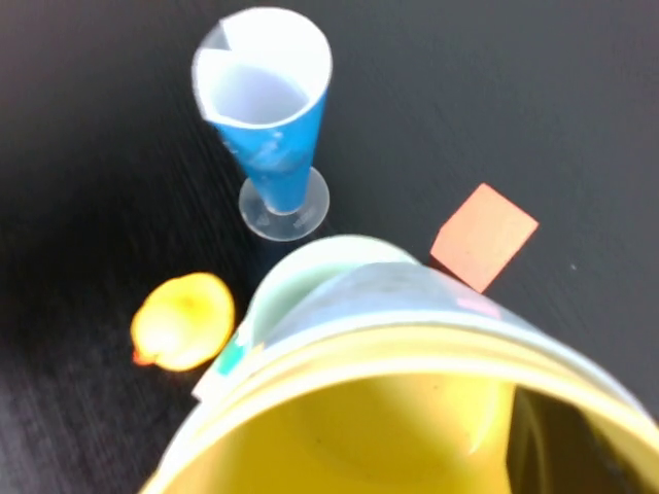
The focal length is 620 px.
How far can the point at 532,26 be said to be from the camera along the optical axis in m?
0.397

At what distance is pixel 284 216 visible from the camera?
350mm

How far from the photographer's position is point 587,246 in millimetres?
347

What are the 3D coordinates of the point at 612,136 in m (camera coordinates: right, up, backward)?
(0.173, 0.070, -0.372)

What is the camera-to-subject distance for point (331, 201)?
1.167 feet

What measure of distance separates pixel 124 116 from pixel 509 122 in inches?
9.04

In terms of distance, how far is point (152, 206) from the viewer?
0.352 metres

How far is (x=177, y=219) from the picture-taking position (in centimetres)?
34.9

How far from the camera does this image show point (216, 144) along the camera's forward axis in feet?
1.200

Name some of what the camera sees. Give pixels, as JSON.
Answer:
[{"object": "light blue cup", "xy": [412, 300]}, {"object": "yellow cup", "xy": [360, 432]}]

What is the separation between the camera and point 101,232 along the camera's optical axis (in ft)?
1.138

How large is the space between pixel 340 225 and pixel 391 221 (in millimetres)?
29

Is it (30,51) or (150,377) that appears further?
(30,51)

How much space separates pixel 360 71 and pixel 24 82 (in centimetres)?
20.4

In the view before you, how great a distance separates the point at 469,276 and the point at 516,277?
1.09 inches

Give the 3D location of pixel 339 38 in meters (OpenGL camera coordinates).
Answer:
(0.011, 0.135, -0.391)

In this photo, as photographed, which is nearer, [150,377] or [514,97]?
[150,377]
